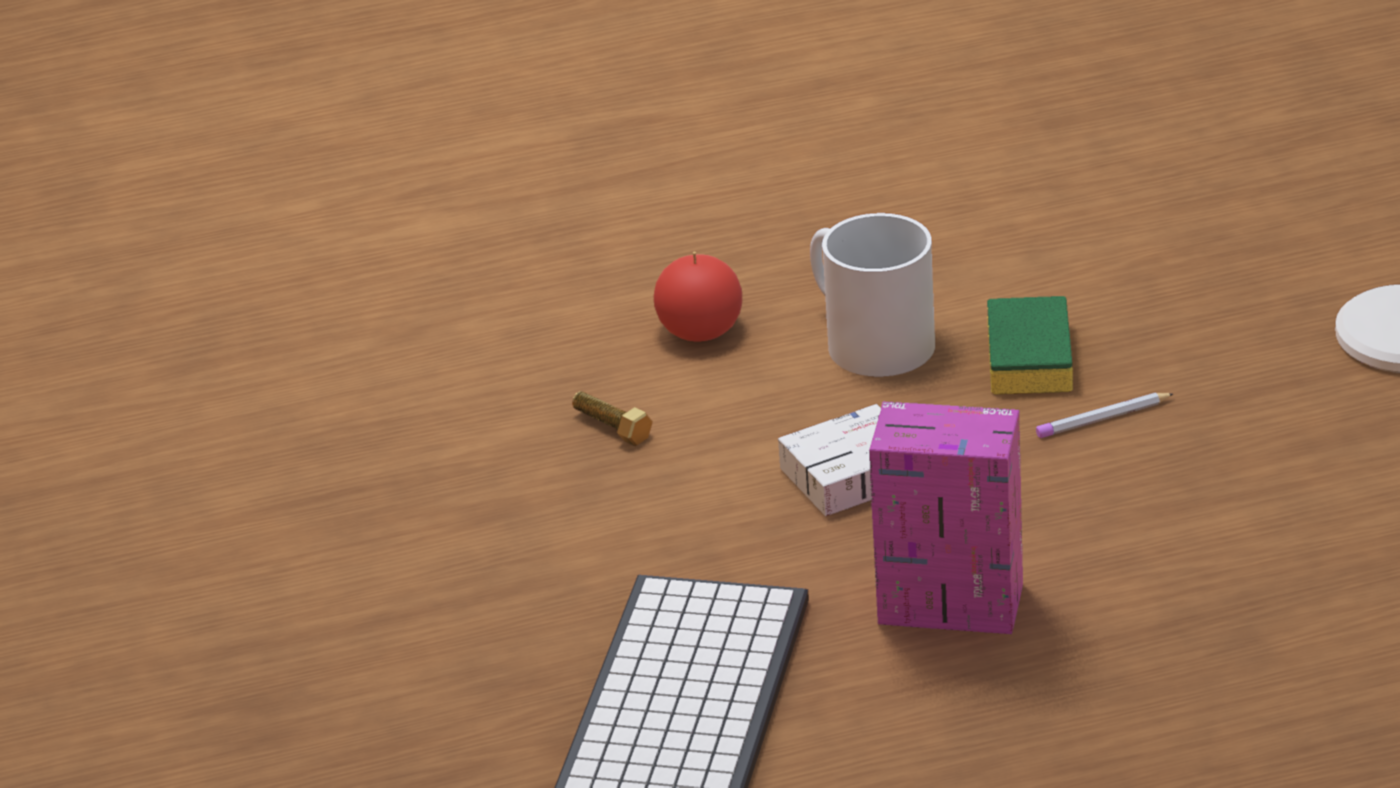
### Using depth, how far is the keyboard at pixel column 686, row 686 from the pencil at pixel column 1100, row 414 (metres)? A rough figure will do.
0.5 m

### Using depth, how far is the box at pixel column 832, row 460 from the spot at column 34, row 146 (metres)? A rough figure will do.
0.9 m

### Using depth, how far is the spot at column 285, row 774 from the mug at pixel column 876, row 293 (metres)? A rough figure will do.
0.6 m

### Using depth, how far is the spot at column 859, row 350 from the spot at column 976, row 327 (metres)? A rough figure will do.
0.1 m

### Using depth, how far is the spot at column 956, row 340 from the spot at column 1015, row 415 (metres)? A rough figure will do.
0.4 m

